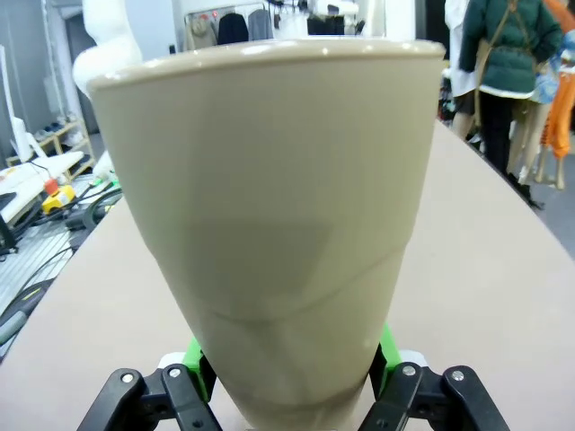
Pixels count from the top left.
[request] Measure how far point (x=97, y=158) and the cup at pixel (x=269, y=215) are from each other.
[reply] The estimated distance from the cup at pixel (x=269, y=215) to point (x=97, y=158) is 3.8 meters.
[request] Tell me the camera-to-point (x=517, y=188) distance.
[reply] The estimated depth of point (x=517, y=188) from the camera is 1.8 meters.
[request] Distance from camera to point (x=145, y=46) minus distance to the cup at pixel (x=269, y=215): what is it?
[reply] Relative to the camera, point (x=145, y=46) is deeper than the cup at pixel (x=269, y=215) by 3.0 meters.
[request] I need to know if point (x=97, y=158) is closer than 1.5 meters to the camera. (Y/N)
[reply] N
